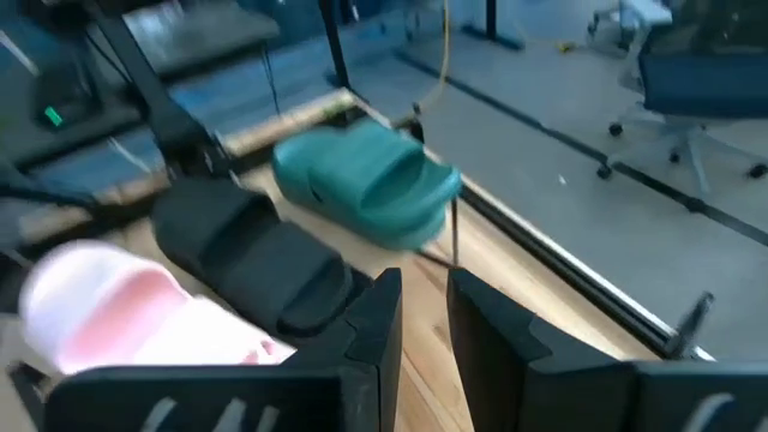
### If you cropped inward from the right edge of this photo, which would be cut off first, the green slide near x=358, y=174 or the pink slide near x=111, y=313?
the green slide

### From the camera's view, which side of the pink slide near x=111, y=313 should you push, right or left, to slide it toward the green slide near x=358, y=174?
left

### In a Cartesian frame with y pointing up over the image, would subtracting the y of the pink slide near x=111, y=313 from the y of the green slide near x=358, y=174 give a positive or negative number?
positive

